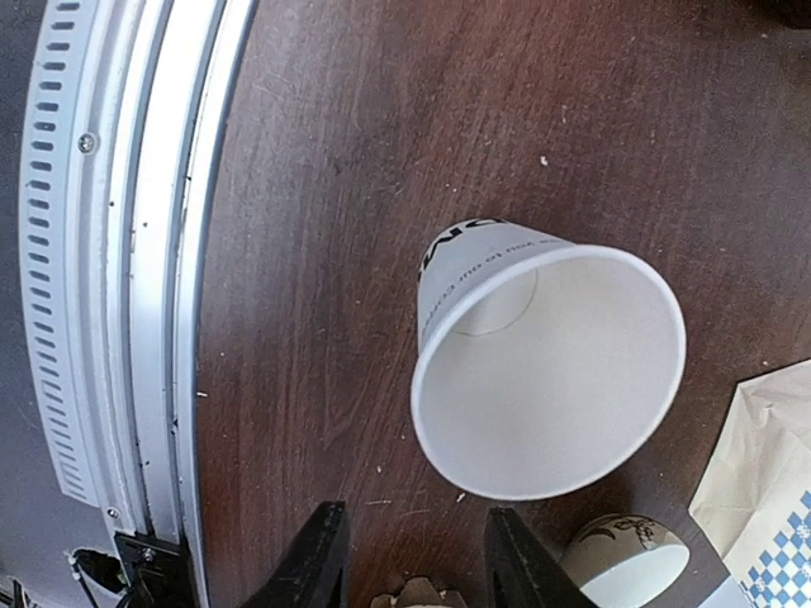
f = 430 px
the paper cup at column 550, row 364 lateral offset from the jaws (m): 0.06 right
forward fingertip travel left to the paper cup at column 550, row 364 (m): 0.09
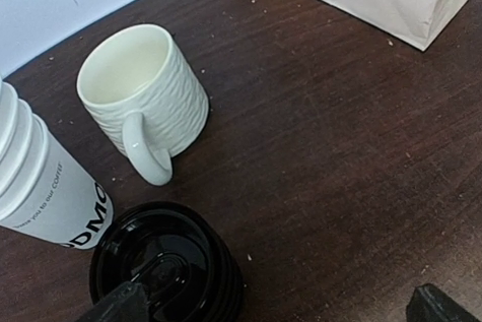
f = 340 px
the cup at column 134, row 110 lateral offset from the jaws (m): 0.11 left
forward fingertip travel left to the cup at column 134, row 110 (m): 0.16
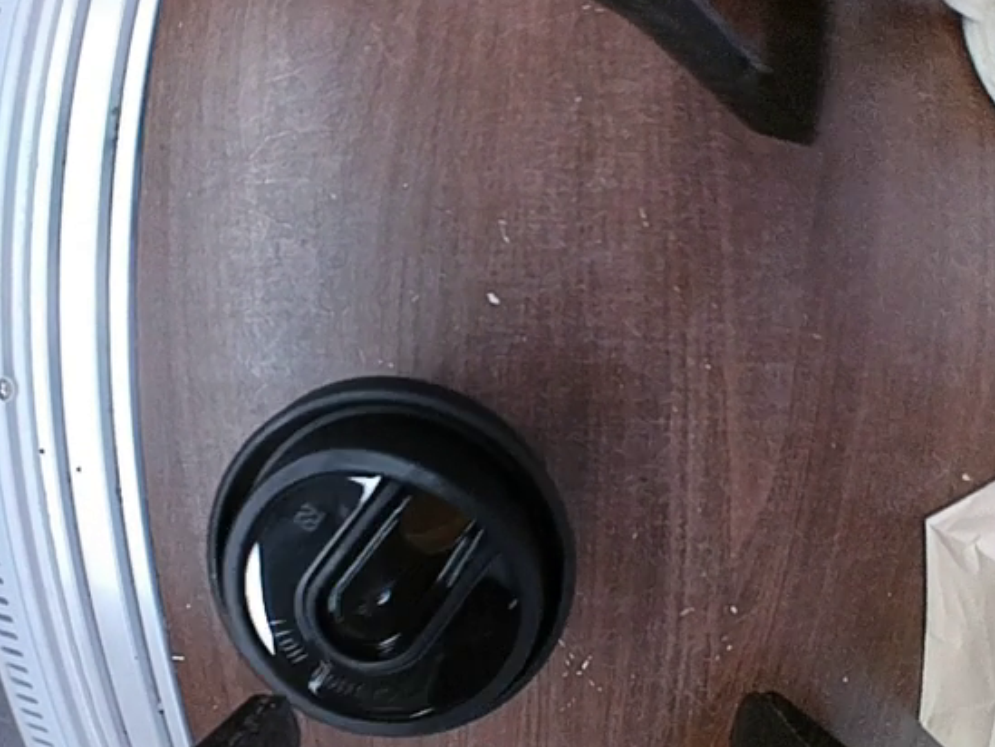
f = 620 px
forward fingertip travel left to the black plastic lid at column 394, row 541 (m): 0.04
